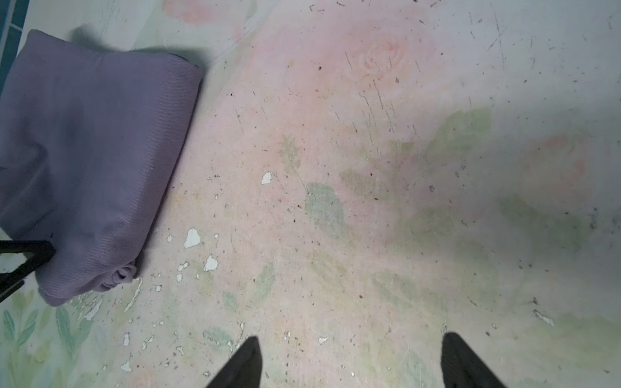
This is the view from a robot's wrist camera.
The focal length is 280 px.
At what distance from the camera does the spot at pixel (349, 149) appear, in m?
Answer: 0.226 m.
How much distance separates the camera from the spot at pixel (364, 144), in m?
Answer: 0.221 m.
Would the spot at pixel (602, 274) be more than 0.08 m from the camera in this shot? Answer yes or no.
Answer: Yes.
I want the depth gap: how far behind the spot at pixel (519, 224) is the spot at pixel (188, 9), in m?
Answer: 0.192 m.
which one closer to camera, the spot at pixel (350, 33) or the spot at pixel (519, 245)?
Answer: The spot at pixel (519, 245).
